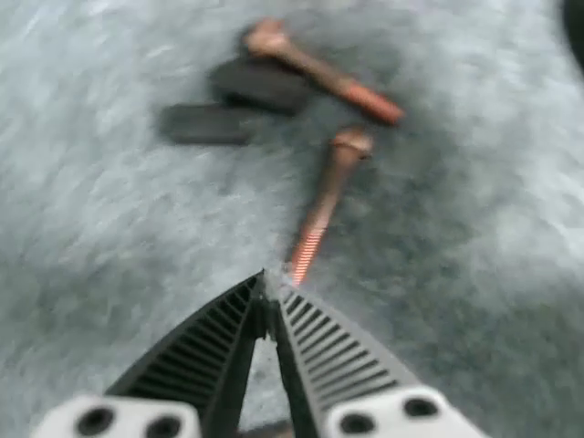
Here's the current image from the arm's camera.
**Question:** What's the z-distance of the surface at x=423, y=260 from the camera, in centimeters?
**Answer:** roughly 18.9 centimeters

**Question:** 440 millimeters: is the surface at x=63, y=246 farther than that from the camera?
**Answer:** nope

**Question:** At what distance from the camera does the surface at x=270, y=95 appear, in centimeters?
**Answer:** roughly 17.5 centimeters

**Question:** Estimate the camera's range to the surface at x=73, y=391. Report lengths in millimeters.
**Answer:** roughly 199 millimeters

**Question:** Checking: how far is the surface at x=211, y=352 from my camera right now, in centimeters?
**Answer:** roughly 9.5 centimeters

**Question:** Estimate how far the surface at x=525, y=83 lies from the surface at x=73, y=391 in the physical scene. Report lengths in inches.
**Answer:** roughly 10.0 inches

